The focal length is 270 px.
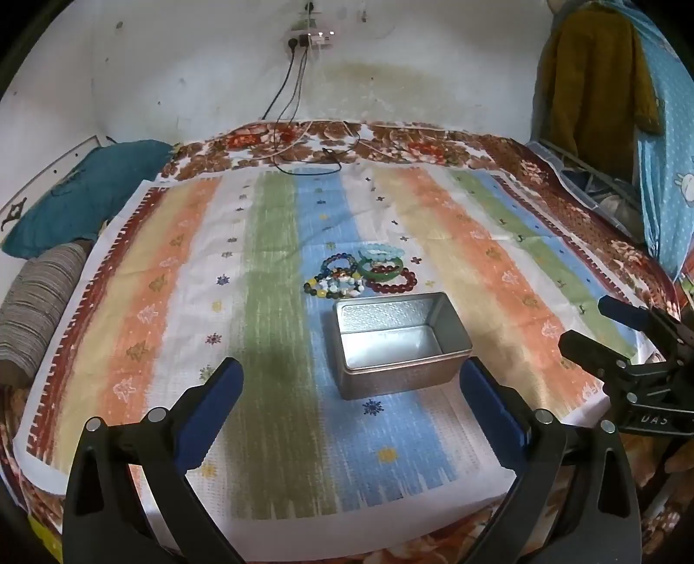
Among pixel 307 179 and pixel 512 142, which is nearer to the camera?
pixel 307 179

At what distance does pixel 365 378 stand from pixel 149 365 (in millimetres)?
282

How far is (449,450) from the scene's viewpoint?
0.742ft

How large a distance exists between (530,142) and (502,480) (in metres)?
1.501

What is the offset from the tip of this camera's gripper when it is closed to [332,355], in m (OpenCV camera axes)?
(-0.023, 0.050, 0.187)

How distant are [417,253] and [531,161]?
3.262ft

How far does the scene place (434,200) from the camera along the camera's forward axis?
0.637 m

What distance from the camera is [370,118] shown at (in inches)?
36.76

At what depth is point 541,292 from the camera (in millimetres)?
426

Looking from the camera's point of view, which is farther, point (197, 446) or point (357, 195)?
point (357, 195)

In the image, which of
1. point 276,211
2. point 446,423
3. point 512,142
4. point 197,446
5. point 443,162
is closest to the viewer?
point 197,446

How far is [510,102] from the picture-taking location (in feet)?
2.956

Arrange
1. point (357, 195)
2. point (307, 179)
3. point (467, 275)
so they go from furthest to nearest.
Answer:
point (307, 179) → point (357, 195) → point (467, 275)

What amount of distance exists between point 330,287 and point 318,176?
1.394 ft

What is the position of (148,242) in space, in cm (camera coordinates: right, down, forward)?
(-44.5, -9.6, 45.4)

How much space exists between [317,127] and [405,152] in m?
0.348

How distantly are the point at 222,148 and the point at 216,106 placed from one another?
0.210m

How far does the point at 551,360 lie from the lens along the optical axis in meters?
0.314

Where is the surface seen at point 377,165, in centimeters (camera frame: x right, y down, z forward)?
(8.0, -37.1, 76.2)

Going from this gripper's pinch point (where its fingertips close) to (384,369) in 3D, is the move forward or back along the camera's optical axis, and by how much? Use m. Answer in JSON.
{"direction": "forward", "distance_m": 0.111}

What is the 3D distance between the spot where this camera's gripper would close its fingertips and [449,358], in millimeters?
164

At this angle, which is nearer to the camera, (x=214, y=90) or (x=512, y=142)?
(x=214, y=90)

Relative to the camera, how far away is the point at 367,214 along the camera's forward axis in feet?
1.810

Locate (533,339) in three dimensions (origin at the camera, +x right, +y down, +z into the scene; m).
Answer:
(0.286, 0.084, 0.343)

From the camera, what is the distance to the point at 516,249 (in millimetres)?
524

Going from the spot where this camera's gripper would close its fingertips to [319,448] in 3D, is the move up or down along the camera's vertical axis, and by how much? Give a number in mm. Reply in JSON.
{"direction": "down", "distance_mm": 128}

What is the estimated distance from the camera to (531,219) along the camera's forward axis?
2.150 feet
